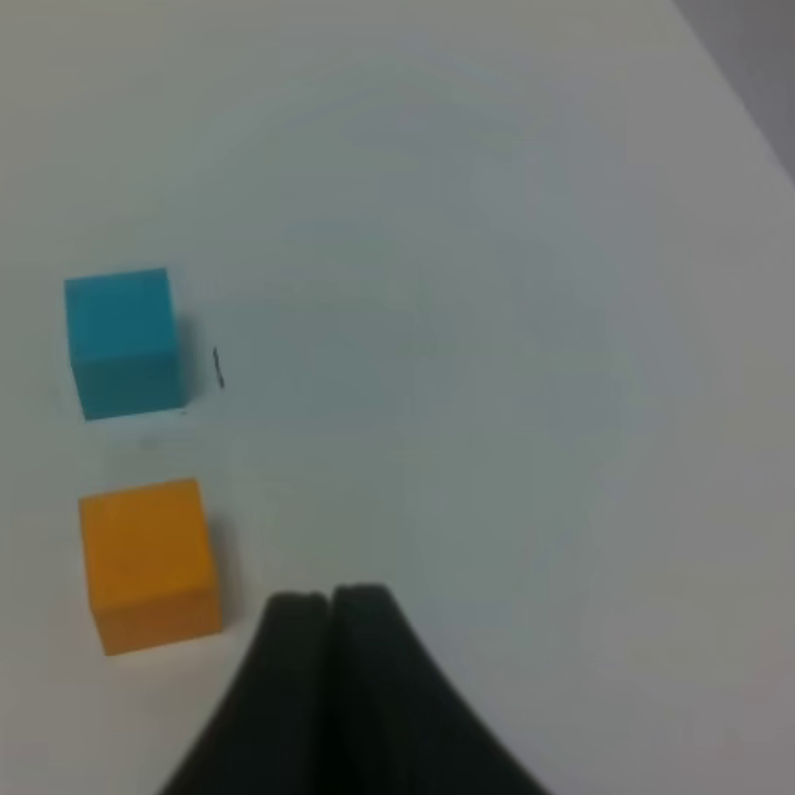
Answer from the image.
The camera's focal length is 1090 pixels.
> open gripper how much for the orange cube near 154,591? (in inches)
1.6
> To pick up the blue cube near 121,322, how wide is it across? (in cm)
3.9
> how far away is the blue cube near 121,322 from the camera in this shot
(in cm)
40.9
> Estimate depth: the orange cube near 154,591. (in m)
0.345
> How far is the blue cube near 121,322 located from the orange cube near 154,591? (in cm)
11.1
